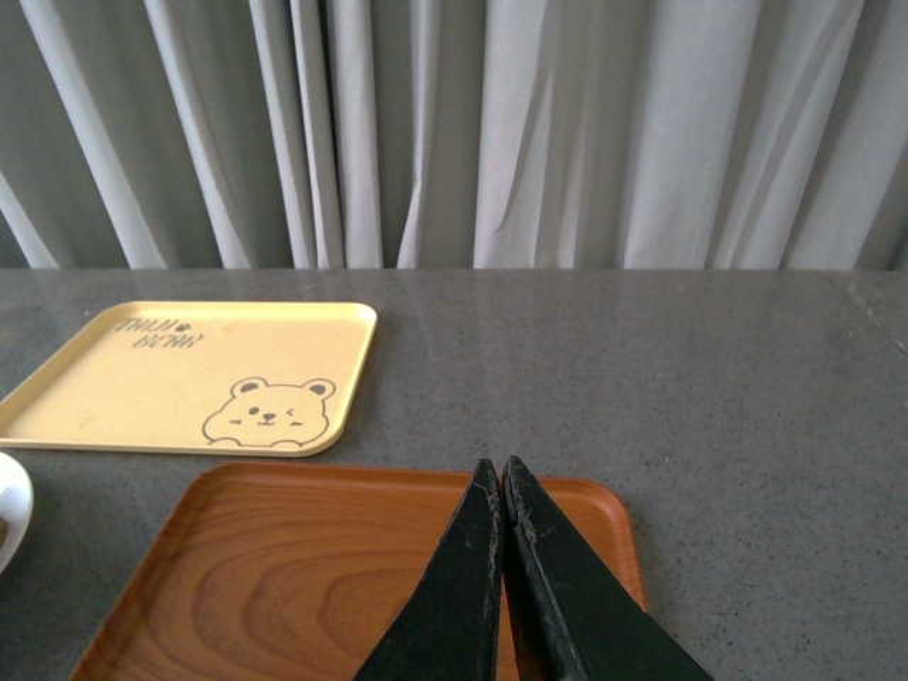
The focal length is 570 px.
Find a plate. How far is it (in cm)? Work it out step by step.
Location: (253, 379)
Edges: (27, 379), (358, 379)
Size in the image = 358 - 27 = 331 px
Real size ~ 31.0 cm
Depth = focal length * real size / size in the image = 570 * 31.0 / 331 = 53.4 cm
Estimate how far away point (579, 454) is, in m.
0.437
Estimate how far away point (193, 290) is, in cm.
68.3
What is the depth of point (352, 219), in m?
0.679
